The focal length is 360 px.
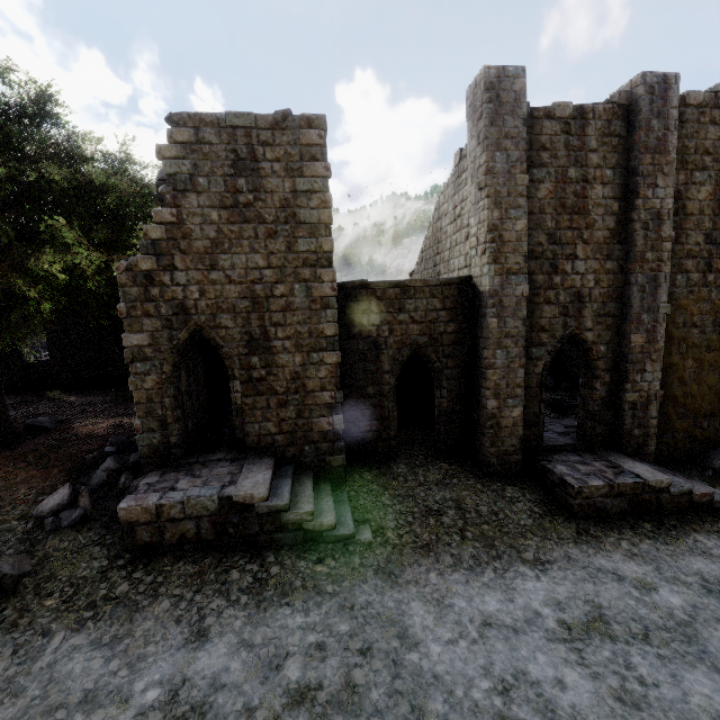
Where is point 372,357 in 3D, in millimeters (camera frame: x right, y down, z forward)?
(445, -97, 12375)

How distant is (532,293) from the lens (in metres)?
11.9

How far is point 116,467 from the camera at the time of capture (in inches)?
417

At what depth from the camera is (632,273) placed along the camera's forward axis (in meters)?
11.9

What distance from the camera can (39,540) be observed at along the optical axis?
8.83m

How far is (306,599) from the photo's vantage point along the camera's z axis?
7.82 metres

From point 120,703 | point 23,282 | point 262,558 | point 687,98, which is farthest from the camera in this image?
point 687,98

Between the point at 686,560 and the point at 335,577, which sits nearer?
the point at 335,577

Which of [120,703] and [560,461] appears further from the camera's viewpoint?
[560,461]

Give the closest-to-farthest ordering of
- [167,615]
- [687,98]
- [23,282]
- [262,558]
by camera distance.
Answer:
1. [167,615]
2. [262,558]
3. [23,282]
4. [687,98]

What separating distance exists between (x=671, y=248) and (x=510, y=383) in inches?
271

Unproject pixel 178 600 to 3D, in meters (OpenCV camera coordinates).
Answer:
(-3.83, 5.06, 7.59)

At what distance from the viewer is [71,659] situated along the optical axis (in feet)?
21.2

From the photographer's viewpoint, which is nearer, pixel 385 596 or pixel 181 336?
pixel 385 596

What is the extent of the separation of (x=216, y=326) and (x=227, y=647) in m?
7.54

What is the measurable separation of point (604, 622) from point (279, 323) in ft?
34.7

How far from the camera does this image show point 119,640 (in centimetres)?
682

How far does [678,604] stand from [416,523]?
19.7 feet

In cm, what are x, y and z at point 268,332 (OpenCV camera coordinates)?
(-272, -82, 1067)

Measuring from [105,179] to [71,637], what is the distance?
1109 centimetres

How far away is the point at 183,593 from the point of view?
7781 millimetres

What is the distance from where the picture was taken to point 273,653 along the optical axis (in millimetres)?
6730

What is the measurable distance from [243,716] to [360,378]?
28.1ft
